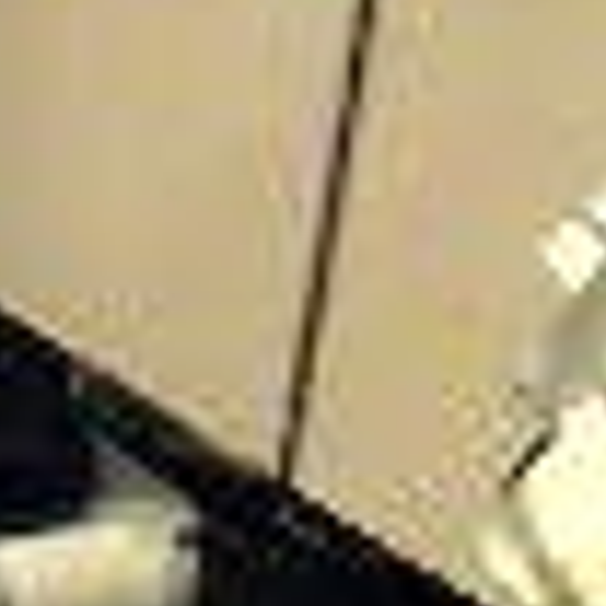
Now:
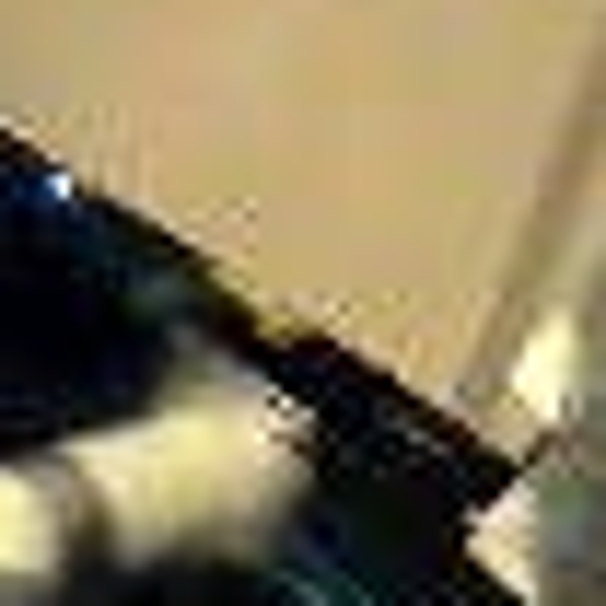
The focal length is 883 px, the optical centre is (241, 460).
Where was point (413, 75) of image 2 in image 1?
[227, 183]
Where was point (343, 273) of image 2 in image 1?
[193, 365]
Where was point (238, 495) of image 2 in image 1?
[147, 593]
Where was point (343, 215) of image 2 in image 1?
[190, 314]
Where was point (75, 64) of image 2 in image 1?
[15, 224]
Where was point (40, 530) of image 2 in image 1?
out of view
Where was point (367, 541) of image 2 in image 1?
out of view
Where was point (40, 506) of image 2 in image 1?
out of view
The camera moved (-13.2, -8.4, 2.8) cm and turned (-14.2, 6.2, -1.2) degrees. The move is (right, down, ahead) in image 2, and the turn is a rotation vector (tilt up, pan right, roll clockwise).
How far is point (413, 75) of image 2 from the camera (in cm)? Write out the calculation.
Match in image 1: (227, 183)
Lens distortion: too large to triangulate
Depth ≈ 39.0 cm
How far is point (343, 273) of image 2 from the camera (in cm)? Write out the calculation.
Match in image 1: (193, 365)
Lens distortion: small
With the camera's turn undone = (193, 365) rotated by (14.2, -6.2, 1.2) degrees = (94, 128)
Disparity in x = 94 - 343 = -249 px
Pixels from centre = 94 - 241 = -147 px
Depth = (focal length × move right - pixels from centre × move ahead) / disparity = (883 × (-13.2) - (-147) × 2.8) / (-249) = (-11655.6 - (-411.6)) / (-249) = -11244 / (-249) = 45.2 cm
